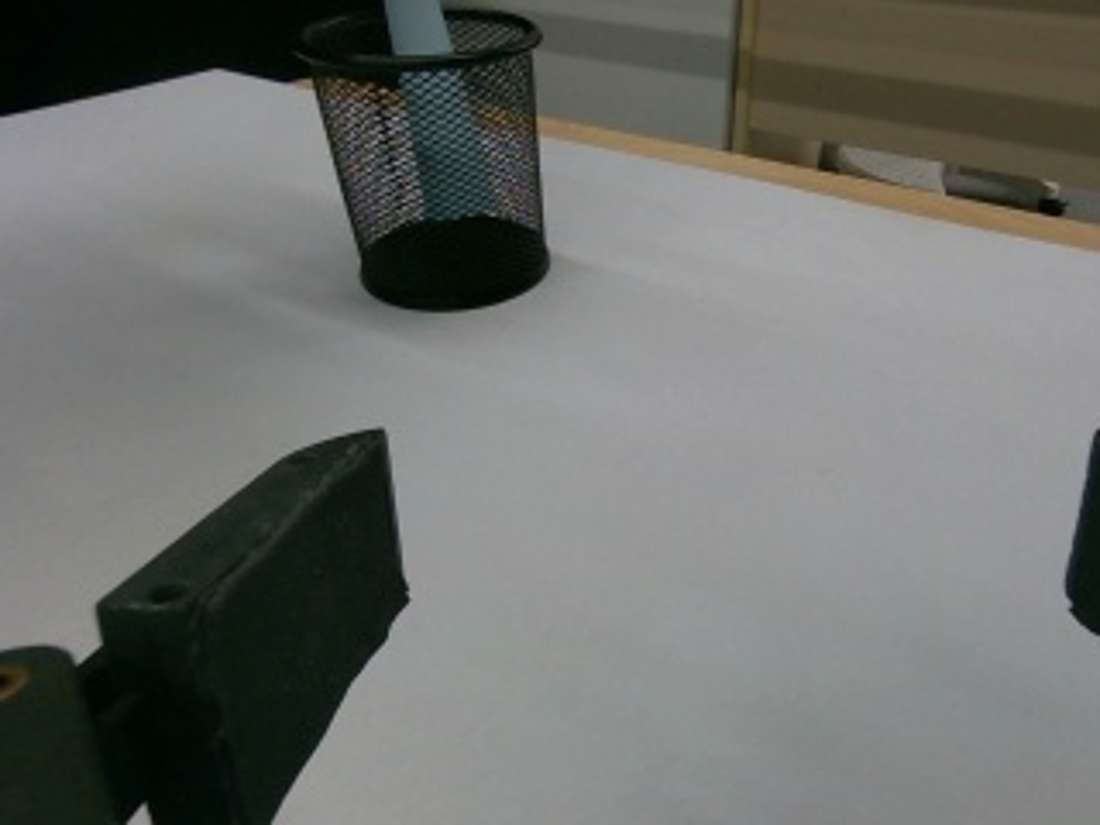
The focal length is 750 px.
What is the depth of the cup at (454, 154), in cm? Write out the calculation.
Actual size ≈ 7.7 cm
Edge pixels: (334, 159), (537, 152)
Apparent size = √((537 − 334)² + (159 − 152)²) = 203 px
Distance = focal length × actual size ÷ apparent size = 750 × 7.7 ÷ 203 = 28.4 cm
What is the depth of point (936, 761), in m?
0.160
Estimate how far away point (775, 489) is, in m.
0.228
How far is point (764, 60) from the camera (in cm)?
141.0
